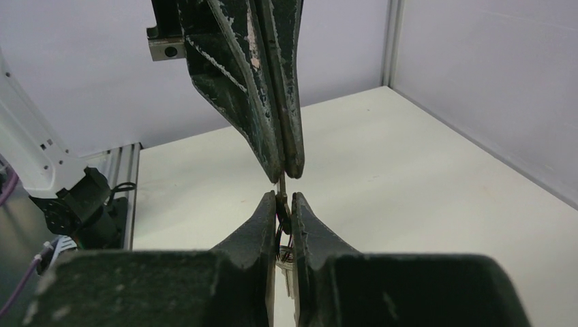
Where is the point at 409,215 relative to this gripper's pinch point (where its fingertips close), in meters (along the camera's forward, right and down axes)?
(0.343, 0.206, 0.069)

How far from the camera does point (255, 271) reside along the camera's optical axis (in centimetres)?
4.3

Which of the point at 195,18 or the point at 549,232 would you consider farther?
the point at 549,232

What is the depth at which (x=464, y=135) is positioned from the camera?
68.0 cm

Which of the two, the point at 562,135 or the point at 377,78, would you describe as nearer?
the point at 562,135

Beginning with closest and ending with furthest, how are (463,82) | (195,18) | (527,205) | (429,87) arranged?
(195,18) → (527,205) → (463,82) → (429,87)

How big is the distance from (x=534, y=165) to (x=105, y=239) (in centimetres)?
77.4

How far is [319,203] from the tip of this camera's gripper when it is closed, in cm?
39.3

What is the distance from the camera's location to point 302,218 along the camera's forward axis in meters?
0.10

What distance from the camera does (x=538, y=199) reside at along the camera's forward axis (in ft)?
1.61

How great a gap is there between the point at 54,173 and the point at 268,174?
1.324 ft

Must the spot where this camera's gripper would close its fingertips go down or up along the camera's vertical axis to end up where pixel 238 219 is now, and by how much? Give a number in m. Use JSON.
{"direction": "down", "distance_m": 0.081}

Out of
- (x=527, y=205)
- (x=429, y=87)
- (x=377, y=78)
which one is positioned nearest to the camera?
(x=527, y=205)

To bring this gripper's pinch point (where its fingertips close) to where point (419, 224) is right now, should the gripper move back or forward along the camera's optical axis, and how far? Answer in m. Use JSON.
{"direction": "forward", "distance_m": 0.328}

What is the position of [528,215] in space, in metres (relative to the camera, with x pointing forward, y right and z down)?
(0.470, 0.388, 0.082)

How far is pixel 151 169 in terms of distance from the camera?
66.1cm

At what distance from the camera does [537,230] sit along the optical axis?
17.63 inches

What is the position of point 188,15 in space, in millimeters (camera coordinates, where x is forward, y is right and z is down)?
(130, -44, -66)

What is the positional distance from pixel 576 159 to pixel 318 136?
0.46 meters

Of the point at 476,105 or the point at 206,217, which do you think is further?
the point at 476,105

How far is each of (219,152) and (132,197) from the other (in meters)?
0.20

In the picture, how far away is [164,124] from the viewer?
75.3 cm

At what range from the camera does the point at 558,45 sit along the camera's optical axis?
0.46 m

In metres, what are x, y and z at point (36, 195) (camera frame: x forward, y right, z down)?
(0.395, -0.339, 0.041)

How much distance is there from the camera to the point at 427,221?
48.0cm

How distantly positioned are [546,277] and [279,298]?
471 mm

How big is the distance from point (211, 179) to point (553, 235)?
59.0 cm
